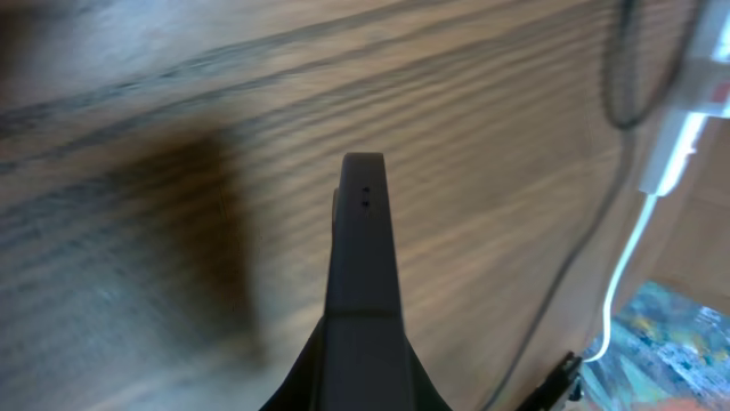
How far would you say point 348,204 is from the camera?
0.10 m

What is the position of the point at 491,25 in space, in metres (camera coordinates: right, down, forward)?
(0.057, -0.082, 0.167)

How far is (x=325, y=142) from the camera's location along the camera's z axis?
135mm

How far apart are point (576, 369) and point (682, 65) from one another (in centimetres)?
43.9

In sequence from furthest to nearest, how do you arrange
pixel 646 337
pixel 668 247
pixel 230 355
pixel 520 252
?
pixel 646 337
pixel 668 247
pixel 520 252
pixel 230 355

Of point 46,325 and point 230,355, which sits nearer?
point 46,325

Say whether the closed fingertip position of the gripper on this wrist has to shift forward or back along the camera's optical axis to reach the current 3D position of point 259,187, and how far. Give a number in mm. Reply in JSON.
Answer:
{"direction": "forward", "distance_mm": 30}

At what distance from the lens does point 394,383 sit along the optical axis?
2.46 inches

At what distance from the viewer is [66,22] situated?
0.265 ft

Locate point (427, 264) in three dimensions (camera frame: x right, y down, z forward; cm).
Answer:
(3.5, 3.3, 21.1)

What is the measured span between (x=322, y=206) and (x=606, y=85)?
24.7 cm

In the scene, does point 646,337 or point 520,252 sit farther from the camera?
point 646,337

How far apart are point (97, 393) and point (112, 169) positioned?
0.07m

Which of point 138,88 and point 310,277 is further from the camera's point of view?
point 310,277

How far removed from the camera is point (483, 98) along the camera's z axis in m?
0.18

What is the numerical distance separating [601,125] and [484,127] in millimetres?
161

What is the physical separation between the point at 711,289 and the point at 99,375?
3.424 feet

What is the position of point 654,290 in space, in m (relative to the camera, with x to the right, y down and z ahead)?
(0.676, 0.197, 0.859)

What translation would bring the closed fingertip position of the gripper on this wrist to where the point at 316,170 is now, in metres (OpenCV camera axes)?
(-0.017, -0.047, 0.042)

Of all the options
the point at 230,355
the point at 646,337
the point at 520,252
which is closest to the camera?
the point at 230,355

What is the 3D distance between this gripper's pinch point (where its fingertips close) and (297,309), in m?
0.07

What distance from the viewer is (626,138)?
0.35 m

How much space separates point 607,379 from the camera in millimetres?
1012

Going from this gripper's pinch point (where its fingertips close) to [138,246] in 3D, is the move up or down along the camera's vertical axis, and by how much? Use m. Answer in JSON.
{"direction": "up", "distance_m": 0.022}

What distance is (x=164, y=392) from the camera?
0.13 meters

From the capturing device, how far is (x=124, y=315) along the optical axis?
4.46 inches

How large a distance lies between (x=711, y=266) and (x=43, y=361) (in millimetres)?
1031
